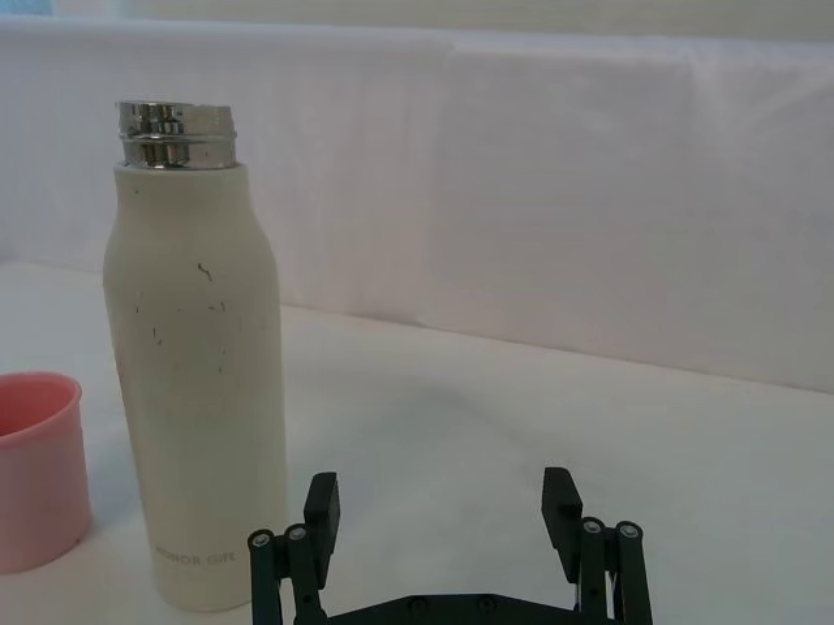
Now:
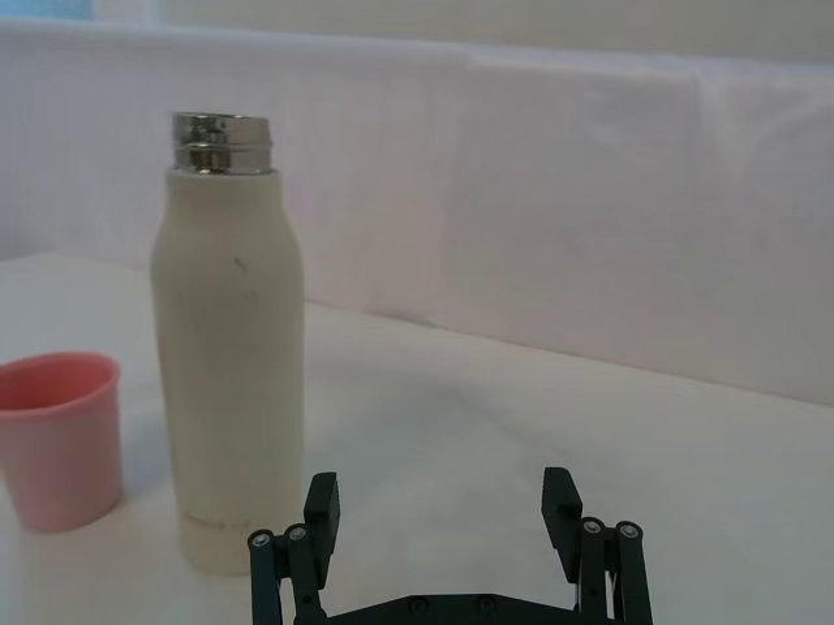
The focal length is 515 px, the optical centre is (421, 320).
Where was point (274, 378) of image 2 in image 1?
[249, 395]
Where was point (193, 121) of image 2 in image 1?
[143, 110]
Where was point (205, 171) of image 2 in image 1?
[159, 166]
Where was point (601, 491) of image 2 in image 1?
[605, 497]
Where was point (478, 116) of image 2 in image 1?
[462, 106]
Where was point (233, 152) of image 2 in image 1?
[191, 145]
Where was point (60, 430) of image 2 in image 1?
[12, 461]
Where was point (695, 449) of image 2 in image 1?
[699, 447]
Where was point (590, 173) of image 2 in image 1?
[580, 163]
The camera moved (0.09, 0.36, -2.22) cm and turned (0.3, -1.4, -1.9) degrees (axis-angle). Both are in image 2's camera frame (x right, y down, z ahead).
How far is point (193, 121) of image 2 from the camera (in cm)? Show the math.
Same point in image 1: (143, 110)
Lens distortion: small
Corrected for the turn = (143, 110) rotated by (-0.3, 1.4, 1.9) degrees = (167, 107)
Shift in x = 167 - 193 = -26 px
Pixels from centre = 167 - 421 = -254 px
Depth = (focal length × move right - pixels from centre × move ahead) / shift = (515 × 0.09 - (-254) × (-2.22)) / (-26) = (46.35 - 563.88) / (-26) = -517.53 / (-26) = 19.9 cm
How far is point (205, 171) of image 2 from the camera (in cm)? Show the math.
Same point in image 1: (159, 166)
Lens distortion: small
Corrected for the turn = (159, 166) rotated by (-0.3, 1.4, 1.9) degrees = (180, 162)
Shift in x = 180 - 205 = -25 px
Pixels from centre = 180 - 421 = -241 px
Depth = (focal length × move right - pixels from centre × move ahead) / shift = (515 × 0.09 - (-241) × (-2.22)) / (-25) = (46.35 - 535.02) / (-25) = -488.67 / (-25) = 19.5 cm
